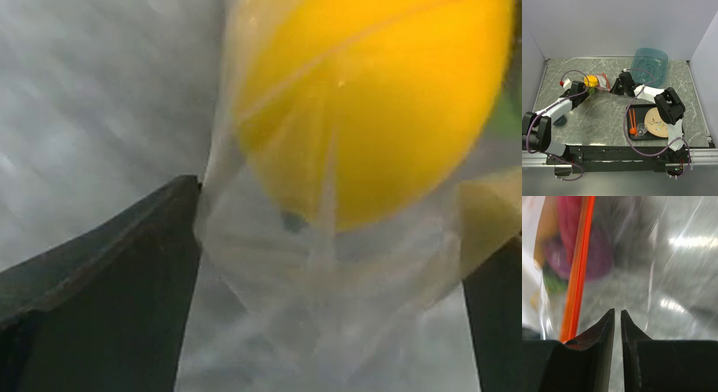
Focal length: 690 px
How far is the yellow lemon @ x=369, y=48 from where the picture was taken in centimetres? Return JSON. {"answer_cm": 13.8}
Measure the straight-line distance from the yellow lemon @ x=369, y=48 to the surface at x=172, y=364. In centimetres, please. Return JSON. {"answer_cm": 7.1}
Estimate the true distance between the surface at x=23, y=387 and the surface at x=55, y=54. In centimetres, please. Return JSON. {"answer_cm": 12.7}
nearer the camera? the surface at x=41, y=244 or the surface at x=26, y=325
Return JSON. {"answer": "surface at x=26, y=325"}
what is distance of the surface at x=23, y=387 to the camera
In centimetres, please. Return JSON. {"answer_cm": 7.8}
